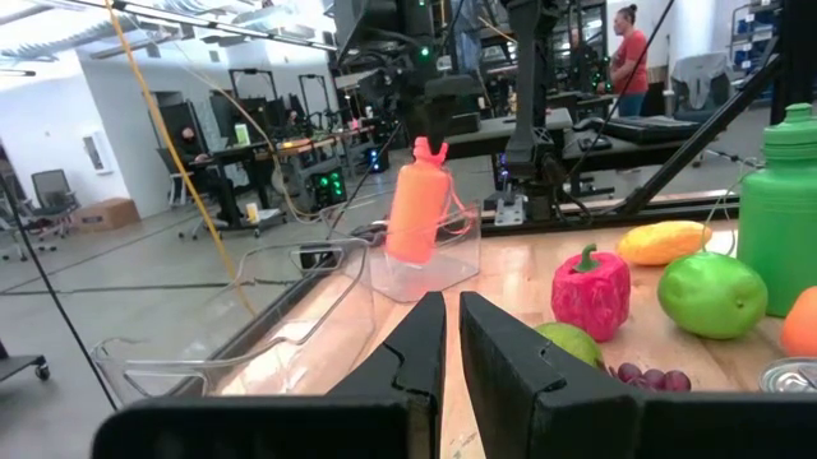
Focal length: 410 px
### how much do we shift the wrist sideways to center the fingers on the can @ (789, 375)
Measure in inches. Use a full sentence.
For the fingers to line up with the can @ (789, 375), the hand should shift 9.9 inches right.

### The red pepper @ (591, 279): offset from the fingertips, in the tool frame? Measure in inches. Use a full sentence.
The TCP reaches the red pepper @ (591, 279) after a tool-frame translation of 6.1 inches right, 4.6 inches down and 9.8 inches forward.

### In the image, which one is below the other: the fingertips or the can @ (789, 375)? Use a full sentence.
In the image, the can @ (789, 375) is below the fingertips.

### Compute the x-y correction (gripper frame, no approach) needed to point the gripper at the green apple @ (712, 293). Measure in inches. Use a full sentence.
The sideways and vertical offset from the gripper's axis to the green apple @ (712, 293) is 9.8 inches right and 4.5 inches down.

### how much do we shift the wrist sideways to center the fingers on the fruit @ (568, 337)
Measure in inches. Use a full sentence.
For the fingers to line up with the fruit @ (568, 337), the hand should shift 4.3 inches right.

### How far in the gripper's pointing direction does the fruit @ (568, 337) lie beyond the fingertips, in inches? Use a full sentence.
Ignoring sideways offset, the fruit @ (568, 337) is ahead of the fingertips along the gripper's pointing direction by 6.8 inches.

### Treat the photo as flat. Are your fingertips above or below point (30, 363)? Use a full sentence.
The fingertips appear above point (30, 363) in the photo.

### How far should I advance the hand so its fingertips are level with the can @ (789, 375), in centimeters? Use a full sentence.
Projected onto the approach axis, the distance from the fingertips to the can @ (789, 375) comes to 13.8 centimeters.

